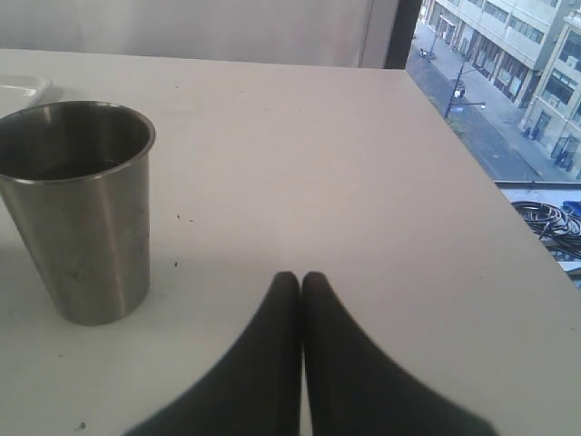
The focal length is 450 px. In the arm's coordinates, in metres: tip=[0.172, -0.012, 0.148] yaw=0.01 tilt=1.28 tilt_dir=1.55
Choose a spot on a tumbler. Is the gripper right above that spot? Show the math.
Tumbler: pixel (77, 209)
Going straight down, the gripper lands: below the picture
Offset right in the picture: about -0.105 m
Offset up in the picture: about 0.110 m
Picture right, in the arm's axes = (cos(yaw), sin(yaw)) = (cos(0.01), sin(0.01)) = (1.000, 0.010)
Picture up, in the arm's axes = (-sin(yaw), cos(yaw)) = (-0.010, 1.000)
Move = offset right * picture right + offset up * picture up = -0.105 * (1.000, 0.010) + 0.110 * (-0.010, 1.000) = (-0.106, 0.109) m
Goal = tip + move = (0.172, -0.012) + (-0.106, 0.109) = (0.066, 0.097) m
Distance to move = sqrt((-0.106)^2 + 0.109^2) = 0.152 m
Lined up (within 0.02 m)? 0.152 >= 0.02, so no
